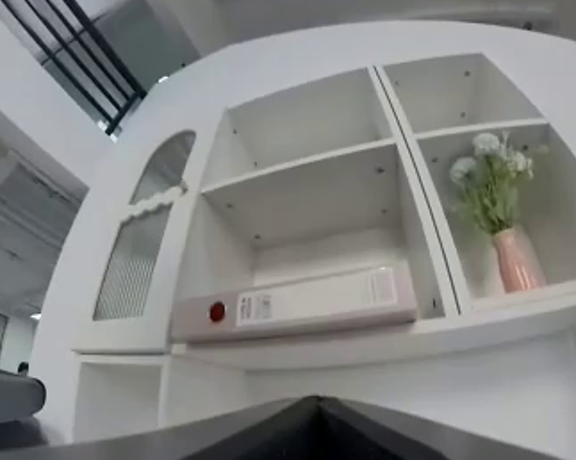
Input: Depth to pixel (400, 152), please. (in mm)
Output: Roughly 422 millimetres from the viewpoint.
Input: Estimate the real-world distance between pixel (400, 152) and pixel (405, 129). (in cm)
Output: I get 6.3 centimetres.
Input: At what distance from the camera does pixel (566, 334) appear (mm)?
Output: 341 millimetres or so.
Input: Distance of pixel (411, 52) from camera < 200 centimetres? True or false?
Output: true
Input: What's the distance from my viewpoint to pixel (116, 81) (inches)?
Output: Estimated at 112.0 inches.
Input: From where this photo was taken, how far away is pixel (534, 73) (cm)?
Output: The depth is 76.8 centimetres.
